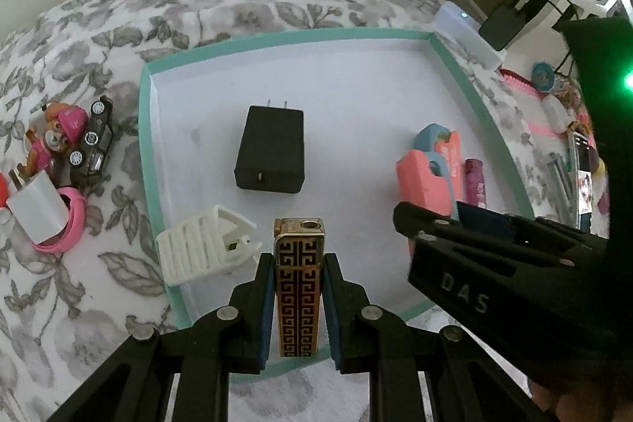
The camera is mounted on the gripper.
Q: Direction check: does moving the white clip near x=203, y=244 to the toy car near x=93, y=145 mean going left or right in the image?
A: Left.
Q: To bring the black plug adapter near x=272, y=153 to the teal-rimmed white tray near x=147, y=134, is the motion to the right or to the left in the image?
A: Left.
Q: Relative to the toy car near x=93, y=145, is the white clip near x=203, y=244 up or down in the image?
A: Down.
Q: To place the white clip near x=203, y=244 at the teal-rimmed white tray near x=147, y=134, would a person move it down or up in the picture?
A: Up.
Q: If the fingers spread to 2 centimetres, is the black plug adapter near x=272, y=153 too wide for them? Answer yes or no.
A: Yes.
